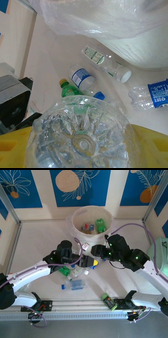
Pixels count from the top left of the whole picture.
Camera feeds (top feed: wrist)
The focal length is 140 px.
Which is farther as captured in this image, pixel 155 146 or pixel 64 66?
pixel 64 66

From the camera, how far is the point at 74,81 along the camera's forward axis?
0.428 metres

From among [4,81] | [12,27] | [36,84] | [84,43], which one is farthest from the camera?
[12,27]

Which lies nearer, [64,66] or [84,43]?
[84,43]

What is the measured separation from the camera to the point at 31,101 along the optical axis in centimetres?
62.4

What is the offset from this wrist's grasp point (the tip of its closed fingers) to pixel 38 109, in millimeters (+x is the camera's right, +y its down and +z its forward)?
(-195, 74, 492)

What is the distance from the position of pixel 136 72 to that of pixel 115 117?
317mm

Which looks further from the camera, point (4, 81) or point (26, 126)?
point (26, 126)

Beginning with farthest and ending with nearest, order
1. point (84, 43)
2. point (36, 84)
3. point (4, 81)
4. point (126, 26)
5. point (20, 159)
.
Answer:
point (36, 84), point (84, 43), point (126, 26), point (4, 81), point (20, 159)

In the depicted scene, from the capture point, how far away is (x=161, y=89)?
0.924ft

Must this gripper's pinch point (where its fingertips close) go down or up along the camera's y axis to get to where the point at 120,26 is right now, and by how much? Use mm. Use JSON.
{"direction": "up", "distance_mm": 90}

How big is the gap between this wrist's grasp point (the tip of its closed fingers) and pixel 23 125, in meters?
0.085

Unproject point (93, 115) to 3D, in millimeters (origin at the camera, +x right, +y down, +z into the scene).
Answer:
(5, 19, 82)

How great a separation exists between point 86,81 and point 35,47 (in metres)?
0.439

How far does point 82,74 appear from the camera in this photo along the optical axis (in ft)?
1.358

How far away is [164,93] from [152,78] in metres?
0.080

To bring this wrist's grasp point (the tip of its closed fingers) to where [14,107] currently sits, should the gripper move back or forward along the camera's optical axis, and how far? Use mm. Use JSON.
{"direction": "forward", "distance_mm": 18}

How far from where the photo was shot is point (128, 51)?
0.235 meters

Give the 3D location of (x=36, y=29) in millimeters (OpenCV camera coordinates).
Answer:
(-258, -294, 731)

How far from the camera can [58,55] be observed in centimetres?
57.7

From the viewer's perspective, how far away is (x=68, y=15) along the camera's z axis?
13.9 cm

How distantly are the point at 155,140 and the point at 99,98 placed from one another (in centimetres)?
31.2

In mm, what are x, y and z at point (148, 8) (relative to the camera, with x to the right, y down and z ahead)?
(55, -64, 118)

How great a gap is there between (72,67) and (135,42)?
0.275m

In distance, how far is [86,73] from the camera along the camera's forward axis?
418 mm

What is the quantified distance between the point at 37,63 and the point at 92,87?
0.373 meters

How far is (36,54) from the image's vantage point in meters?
0.681
